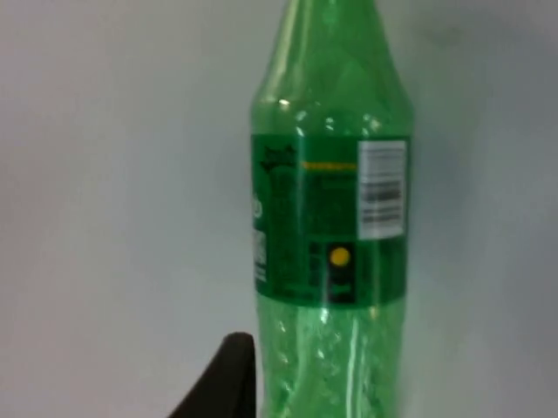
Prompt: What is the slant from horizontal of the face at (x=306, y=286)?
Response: 16 deg

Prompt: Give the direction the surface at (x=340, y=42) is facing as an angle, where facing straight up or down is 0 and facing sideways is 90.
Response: 24 deg

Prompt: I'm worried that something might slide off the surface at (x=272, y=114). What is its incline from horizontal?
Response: 42 deg

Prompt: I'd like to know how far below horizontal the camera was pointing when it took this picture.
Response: 79 deg

